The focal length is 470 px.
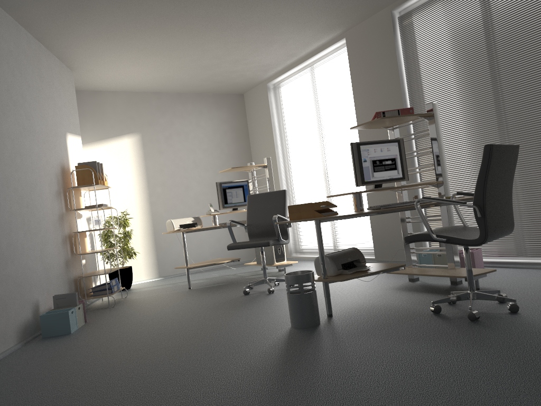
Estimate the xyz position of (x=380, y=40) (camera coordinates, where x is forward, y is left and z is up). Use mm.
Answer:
(5551, -1305, 1918)

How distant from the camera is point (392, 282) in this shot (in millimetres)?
4504

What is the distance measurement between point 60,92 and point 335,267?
4095mm

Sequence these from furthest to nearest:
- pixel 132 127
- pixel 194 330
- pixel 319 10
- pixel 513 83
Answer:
pixel 132 127 > pixel 319 10 > pixel 513 83 > pixel 194 330

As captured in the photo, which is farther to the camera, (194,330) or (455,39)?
(455,39)

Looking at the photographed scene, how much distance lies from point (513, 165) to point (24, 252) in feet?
13.0

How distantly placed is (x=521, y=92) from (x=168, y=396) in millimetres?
3931

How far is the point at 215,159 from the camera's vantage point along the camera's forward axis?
26.4ft

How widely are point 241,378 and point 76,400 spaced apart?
84 centimetres

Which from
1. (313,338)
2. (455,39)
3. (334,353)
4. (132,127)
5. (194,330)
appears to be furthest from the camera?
(132,127)

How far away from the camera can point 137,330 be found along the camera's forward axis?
3846 mm

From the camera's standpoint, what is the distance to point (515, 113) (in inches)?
171

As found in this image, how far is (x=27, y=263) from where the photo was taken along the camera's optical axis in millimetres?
4163

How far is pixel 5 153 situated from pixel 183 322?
6.88ft

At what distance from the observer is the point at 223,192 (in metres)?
6.30

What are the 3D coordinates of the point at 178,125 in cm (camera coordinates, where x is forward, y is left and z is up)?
(775, 153, 129)

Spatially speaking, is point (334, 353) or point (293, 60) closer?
point (334, 353)

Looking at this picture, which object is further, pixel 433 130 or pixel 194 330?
pixel 433 130

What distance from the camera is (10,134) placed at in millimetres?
4150

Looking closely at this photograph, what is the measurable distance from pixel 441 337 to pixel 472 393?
772mm

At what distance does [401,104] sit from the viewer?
5376 millimetres

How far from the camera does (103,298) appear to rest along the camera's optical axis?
5.96 m

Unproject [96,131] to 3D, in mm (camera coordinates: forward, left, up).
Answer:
(7072, 2620, 1073)
